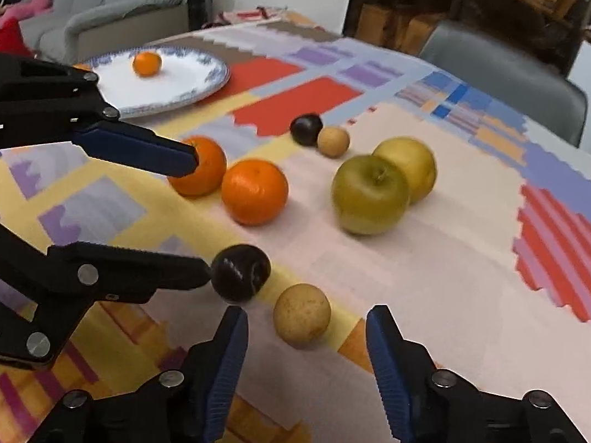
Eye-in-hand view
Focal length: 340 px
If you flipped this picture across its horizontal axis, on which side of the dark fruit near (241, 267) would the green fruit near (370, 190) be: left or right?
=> Right
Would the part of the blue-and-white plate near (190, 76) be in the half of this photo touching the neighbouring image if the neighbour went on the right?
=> No
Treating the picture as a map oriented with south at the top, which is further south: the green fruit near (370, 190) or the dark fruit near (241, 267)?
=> The green fruit
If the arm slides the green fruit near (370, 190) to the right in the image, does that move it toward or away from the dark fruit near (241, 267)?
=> Away from
